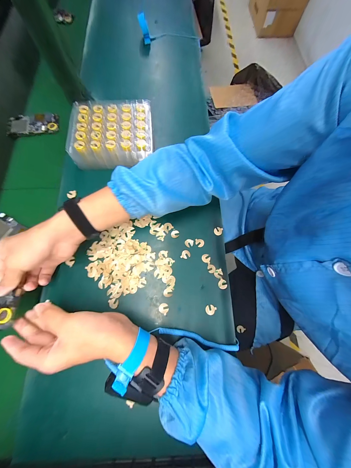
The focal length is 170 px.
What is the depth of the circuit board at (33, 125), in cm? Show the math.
Opposite edges: (7, 128), (59, 121)
Actual size ≈ 13.7 cm
Size in the image = √((59 − 7)² + (128 − 121)²) = 52 px
Depth = focal length × actual size / size in the image = 170 × 13.7 / 52 = 44.8 cm
